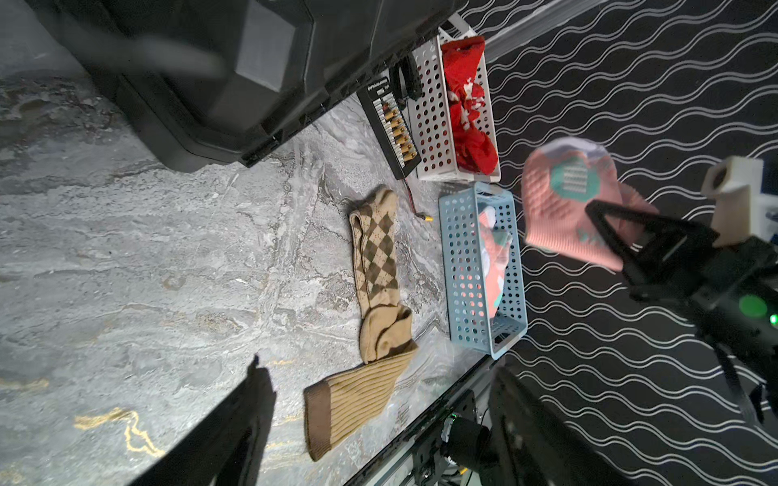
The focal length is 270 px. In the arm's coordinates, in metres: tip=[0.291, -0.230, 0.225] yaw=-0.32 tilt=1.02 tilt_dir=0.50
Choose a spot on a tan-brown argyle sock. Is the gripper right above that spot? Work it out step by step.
Tan-brown argyle sock: at (347, 399)
Going straight down, the gripper lands at: (198, 328)
Error right in the image ~ 0.162 m
Error up in the image ~ -0.091 m
Image right, in the arm's axes = (cos(yaw), sin(yaw)) = (cos(-0.32), sin(-0.32)) = (0.949, -0.315)
Image up, in the arm's axes = (-sin(yaw), cos(yaw)) = (0.315, 0.949)
Move = error right * image right + error up * image up = 0.162 * (0.949, -0.315) + (-0.091) * (0.315, 0.949) = (0.125, -0.137) m
New position = tip + move = (0.291, -0.230) + (0.125, -0.137) = (0.416, -0.367) m
Distance to move = sqrt(0.125**2 + (-0.137)**2) = 0.185 m
Lined up (within 0.02 m)? 0.185 >= 0.02, so no
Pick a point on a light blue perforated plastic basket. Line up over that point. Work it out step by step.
Light blue perforated plastic basket: at (487, 335)
Going straight down, the gripper lands at: (198, 328)
Error right in the image ~ 0.406 m
Error up in the image ~ -0.042 m
Image right, in the arm's axes = (cos(yaw), sin(yaw)) = (cos(-0.32), sin(-0.32)) = (0.949, -0.315)
Image up, in the arm's axes = (-sin(yaw), cos(yaw)) = (0.315, 0.949)
Move = error right * image right + error up * image up = 0.406 * (0.949, -0.315) + (-0.042) * (0.315, 0.949) = (0.372, -0.168) m
New position = tip + move = (0.291, -0.230) + (0.372, -0.168) = (0.663, -0.398) m
Distance to move = sqrt(0.372**2 + (-0.168)**2) = 0.408 m
Lined up to begin with (within 0.02 m)? 0.408 >= 0.02, so no
